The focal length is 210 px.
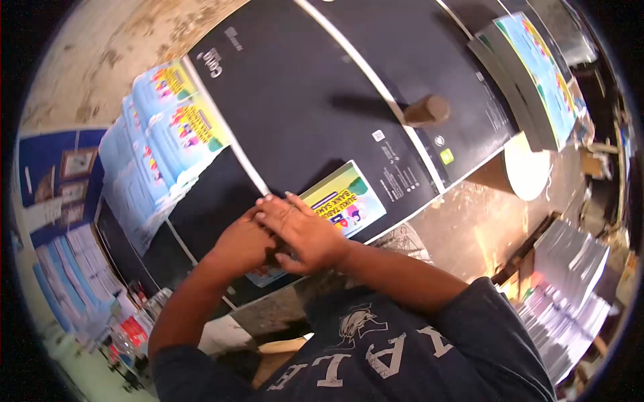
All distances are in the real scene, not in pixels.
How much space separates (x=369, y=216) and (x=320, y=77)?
0.892 feet

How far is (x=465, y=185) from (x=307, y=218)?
1.178m

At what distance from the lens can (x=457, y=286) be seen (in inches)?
9.36

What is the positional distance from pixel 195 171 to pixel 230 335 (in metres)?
1.833

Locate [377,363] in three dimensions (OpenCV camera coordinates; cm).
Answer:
(5.3, 17.0, 16.4)

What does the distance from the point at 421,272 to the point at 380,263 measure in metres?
0.070

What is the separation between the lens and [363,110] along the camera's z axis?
1.111 ft

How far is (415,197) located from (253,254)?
0.978ft

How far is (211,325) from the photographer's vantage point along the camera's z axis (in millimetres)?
1417

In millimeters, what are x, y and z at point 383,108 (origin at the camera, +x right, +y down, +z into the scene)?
(101, -169, 334)

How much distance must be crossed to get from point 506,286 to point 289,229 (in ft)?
5.678

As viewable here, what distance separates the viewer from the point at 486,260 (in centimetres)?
120.8

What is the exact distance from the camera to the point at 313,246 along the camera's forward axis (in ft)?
1.022

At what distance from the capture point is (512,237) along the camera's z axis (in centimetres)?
112.4

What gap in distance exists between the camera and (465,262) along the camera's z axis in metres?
1.217

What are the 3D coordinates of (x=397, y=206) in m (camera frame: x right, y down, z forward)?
(0.130, 0.007, 0.367)

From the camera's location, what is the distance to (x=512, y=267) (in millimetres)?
1173

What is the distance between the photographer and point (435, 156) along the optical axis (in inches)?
13.34
